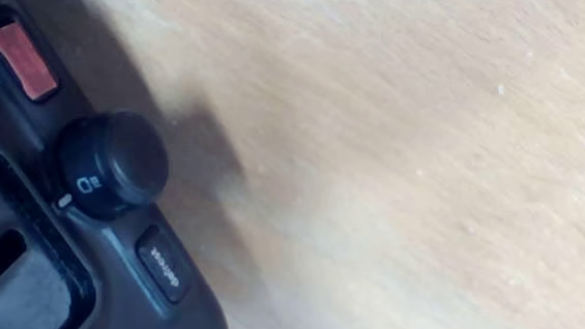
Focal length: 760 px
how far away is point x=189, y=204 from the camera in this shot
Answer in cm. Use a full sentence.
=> Point x=189, y=204 is at a depth of 34.4 cm.
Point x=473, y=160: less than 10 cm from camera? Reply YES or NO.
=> NO
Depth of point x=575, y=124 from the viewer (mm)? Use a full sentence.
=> In camera coordinates, point x=575, y=124 has a depth of 265 mm.
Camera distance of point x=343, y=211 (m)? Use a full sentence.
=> Measured from the camera, point x=343, y=211 is 0.316 m away.
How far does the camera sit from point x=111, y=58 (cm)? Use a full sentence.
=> The estimated depth of point x=111, y=58 from the camera is 32.0 cm.
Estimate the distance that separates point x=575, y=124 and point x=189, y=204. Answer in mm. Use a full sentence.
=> Measured point to point, point x=575, y=124 and point x=189, y=204 are 165 mm apart.
